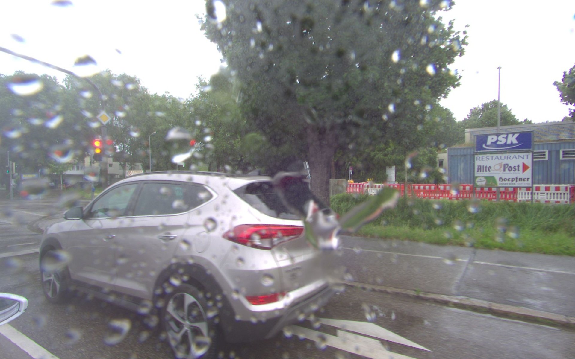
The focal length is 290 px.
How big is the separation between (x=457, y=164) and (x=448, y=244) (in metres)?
23.8

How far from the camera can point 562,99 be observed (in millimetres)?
12492

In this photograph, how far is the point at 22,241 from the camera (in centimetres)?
825

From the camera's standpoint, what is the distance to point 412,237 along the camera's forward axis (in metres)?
7.43

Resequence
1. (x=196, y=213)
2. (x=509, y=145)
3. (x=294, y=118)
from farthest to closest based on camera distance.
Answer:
(x=509, y=145) > (x=294, y=118) > (x=196, y=213)

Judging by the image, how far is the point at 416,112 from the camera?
7.58 metres

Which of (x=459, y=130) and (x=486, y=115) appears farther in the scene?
(x=459, y=130)

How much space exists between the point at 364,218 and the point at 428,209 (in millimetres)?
2832

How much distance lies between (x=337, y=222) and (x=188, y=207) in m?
1.44

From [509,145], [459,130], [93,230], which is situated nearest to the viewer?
[93,230]

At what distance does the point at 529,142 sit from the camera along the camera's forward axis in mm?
12586

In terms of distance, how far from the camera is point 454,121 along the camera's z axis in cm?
6726

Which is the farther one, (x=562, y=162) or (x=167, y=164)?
(x=167, y=164)

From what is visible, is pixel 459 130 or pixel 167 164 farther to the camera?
pixel 459 130

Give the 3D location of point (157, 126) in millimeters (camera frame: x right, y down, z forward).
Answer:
(-21442, -9232, 48191)

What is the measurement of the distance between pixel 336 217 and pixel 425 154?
33.1 m

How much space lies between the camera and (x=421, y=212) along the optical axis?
1307 cm

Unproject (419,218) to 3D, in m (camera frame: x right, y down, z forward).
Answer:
(5.73, 1.40, 12.83)

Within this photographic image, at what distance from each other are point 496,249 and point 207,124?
181 ft

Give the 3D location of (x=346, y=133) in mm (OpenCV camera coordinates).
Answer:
(1655, -1392, 8325)

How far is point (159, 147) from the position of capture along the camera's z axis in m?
43.5

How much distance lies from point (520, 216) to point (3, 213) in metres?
23.6

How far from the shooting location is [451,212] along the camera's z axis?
12618 millimetres
